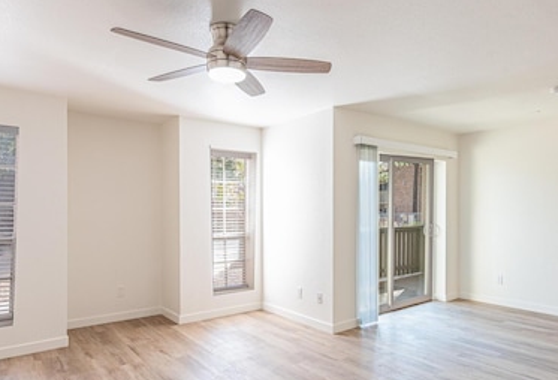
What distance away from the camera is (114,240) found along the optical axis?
533 centimetres

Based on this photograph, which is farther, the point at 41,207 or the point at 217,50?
the point at 41,207

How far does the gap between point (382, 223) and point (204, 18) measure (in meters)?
3.75

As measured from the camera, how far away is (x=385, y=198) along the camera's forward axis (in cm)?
538

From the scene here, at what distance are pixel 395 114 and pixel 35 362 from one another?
4.59 m

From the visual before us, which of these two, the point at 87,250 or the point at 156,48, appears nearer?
the point at 156,48

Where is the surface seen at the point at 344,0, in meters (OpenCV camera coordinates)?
(0.36, -1.02, 2.23)

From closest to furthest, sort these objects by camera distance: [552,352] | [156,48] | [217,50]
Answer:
[217,50] → [156,48] → [552,352]

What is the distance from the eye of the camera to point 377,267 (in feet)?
16.1

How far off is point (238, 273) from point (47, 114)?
2.93 meters

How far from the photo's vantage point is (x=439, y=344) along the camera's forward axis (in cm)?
406

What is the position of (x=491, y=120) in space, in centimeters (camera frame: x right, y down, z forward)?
(278, -90, 520)

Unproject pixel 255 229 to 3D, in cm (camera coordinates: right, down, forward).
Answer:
(-31, 56, 572)

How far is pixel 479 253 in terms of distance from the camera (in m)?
5.90

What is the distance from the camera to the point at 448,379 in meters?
3.24

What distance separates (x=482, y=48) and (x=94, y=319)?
5.06m

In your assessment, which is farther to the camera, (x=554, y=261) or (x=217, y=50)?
(x=554, y=261)

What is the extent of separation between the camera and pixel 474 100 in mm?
4183

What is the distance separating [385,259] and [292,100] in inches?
100

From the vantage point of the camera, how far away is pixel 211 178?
213 inches

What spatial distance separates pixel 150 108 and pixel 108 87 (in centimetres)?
82

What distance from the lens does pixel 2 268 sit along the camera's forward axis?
4128mm

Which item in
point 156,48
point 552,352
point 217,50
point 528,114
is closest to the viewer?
point 217,50
